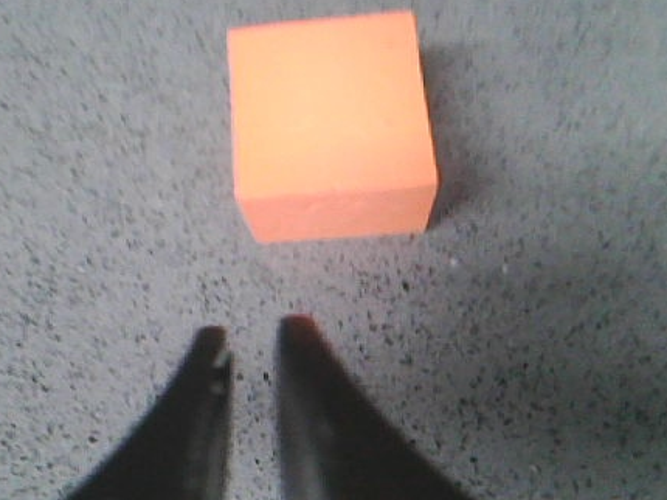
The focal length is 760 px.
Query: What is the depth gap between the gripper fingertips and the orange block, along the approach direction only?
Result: around 12.1 cm
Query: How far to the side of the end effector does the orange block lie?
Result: 2.1 cm right
